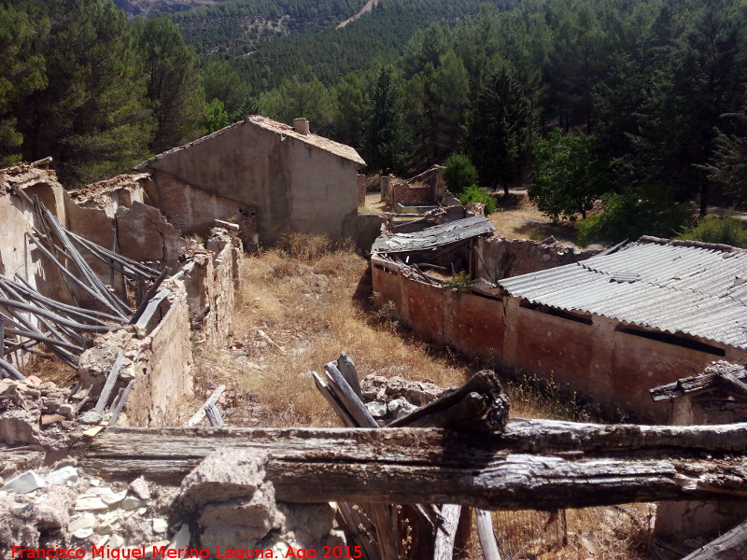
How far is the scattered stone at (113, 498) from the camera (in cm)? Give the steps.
Edge pixels: (99, 495), (127, 491)
Physical size ≈ 16.3 cm
Size in the image = √((127 - 99)² + (495 - 491)²) = 28 px
Focal length ≈ 560 px
Depth = focal length · physical size / size in the image = 560 · 16.3 / 28 = 326.0 cm
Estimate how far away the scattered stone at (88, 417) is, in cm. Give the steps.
Edge pixels: (77, 418), (102, 418)
Physical size ≈ 19.6 cm
Size in the image = 102 - 77 = 25 px
Depth = focal length · physical size / size in the image = 560 · 19.6 / 25 = 439.0 cm
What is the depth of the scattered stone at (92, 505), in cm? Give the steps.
Edge pixels: (73, 507), (108, 506)
Physical size ≈ 20.1 cm
Size in the image = √((108 - 73)² + (507 - 506)²) = 35 px
Depth = focal length · physical size / size in the image = 560 · 20.1 / 35 = 321.6 cm
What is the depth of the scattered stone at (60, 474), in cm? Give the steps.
Edge pixels: (45, 480), (77, 471)
Physical size ≈ 20.4 cm
Size in the image = √((77 - 45)² + (480 - 471)²) = 33 px
Depth = focal length · physical size / size in the image = 560 · 20.4 / 33 = 346.2 cm
